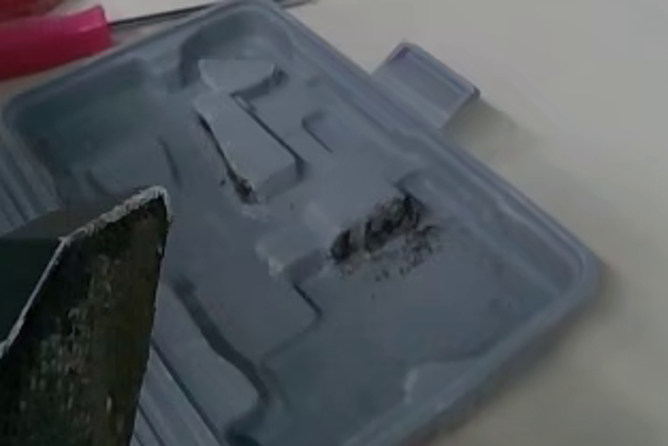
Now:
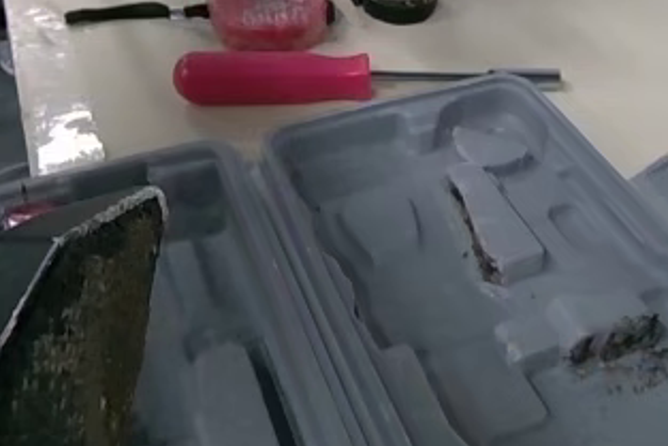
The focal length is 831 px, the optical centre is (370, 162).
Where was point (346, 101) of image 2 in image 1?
[85, 57]
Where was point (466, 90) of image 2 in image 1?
[205, 21]
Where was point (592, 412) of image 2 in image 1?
[360, 303]
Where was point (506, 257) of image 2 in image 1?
[260, 175]
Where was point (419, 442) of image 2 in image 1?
[185, 375]
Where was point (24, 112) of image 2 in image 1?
out of view
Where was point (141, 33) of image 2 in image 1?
out of view
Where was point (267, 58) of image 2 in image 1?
out of view
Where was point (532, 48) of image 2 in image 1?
out of view
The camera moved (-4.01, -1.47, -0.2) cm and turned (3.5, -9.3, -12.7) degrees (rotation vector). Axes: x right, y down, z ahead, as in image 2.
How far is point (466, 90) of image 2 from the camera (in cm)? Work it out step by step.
Same point in image 1: (205, 21)
Lens distortion: small
Corrected for the turn = (205, 21) rotated by (-3.5, 9.3, 12.7) degrees = (370, 57)
Disparity in x = 370 − 466 = -96 px
Pixels from centre = 370 − 370 = 0 px
Depth = (focal length × move right − pixels from centre × move ahead) ÷ disparity = (831 × (-4.01) − 0 × (-0.2)) ÷ (-96) = (-3332.31 − 0) ÷ (-96) = -3332.31 ÷ (-96) = 34.7 cm
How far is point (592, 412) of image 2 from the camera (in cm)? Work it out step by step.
Same point in image 1: (360, 303)
Lens distortion: small
Corrected for the turn = (360, 303) rotated by (-3.5, 9.3, 12.7) degrees = (458, 366)
Disparity in x = 458 − 592 = -134 px
Pixels from centre = 458 − 370 = 88 px
Depth = (focal length × move right − pixels from centre × move ahead) ÷ disparity = (831 × (-4.01) − 88 × (-0.2)) ÷ (-134) = (-3332.31 − (-17.6)) ÷ (-134) = -3314.71 ÷ (-134) = 24.7 cm
